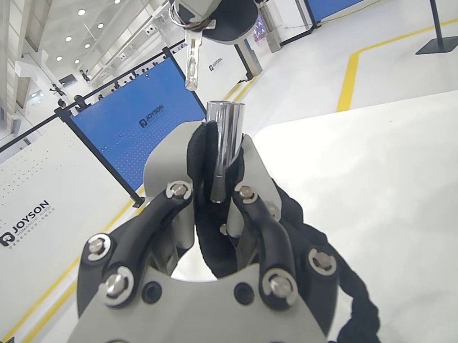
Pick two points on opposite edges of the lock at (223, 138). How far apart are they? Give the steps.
True span: about 5.0 cm
Edge pixels: (218, 203), (226, 101)
Apparent span = sqrt((226 - 218)^2 + (203 - 101)^2) = 102 px
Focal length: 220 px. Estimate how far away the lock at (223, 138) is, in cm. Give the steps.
Distance = focal length * true span / apparent span = 220 * 5.0 / 102 = 10.8 cm
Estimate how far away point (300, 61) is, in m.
3.27
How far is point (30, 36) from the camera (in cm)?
477.8
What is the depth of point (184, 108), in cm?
284.8
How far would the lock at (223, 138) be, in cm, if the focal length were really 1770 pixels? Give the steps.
Distance = focal length * true span / apparent span = 1770 * 5.0 / 102 = 86.8 cm
